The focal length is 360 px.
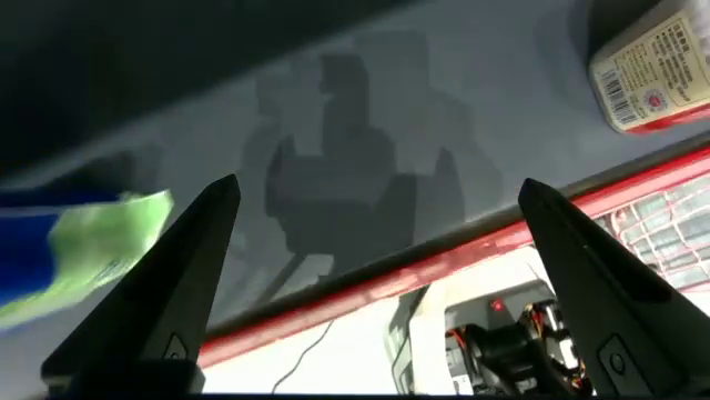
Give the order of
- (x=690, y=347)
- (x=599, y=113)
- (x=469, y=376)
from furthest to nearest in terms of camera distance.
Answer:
1. (x=469, y=376)
2. (x=599, y=113)
3. (x=690, y=347)

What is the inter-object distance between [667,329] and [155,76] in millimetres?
258

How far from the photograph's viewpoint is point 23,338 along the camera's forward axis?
217 millimetres

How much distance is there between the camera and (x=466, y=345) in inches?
34.54

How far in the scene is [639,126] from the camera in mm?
190

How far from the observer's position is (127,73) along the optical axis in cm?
22.2

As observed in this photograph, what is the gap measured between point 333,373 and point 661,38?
3.527 ft

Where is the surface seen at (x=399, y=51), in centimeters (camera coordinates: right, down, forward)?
(2.7, -9.1, 21.5)

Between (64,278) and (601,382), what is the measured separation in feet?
0.639

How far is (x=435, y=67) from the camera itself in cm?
21.3

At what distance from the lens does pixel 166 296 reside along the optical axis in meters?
0.080

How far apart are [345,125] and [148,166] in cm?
12.2

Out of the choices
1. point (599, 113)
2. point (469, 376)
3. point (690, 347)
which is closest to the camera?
point (690, 347)

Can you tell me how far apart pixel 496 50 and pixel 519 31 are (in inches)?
0.69

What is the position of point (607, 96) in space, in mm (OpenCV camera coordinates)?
(140, -61, 199)

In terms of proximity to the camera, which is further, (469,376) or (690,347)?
(469,376)

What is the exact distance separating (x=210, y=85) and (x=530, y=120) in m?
0.191

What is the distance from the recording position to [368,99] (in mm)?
214

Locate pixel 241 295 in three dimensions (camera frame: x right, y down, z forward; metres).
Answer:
(-0.066, 0.052, 0.212)

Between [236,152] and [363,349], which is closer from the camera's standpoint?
[236,152]

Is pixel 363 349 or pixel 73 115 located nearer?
pixel 73 115

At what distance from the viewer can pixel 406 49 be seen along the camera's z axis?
214mm

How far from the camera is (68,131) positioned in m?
0.222
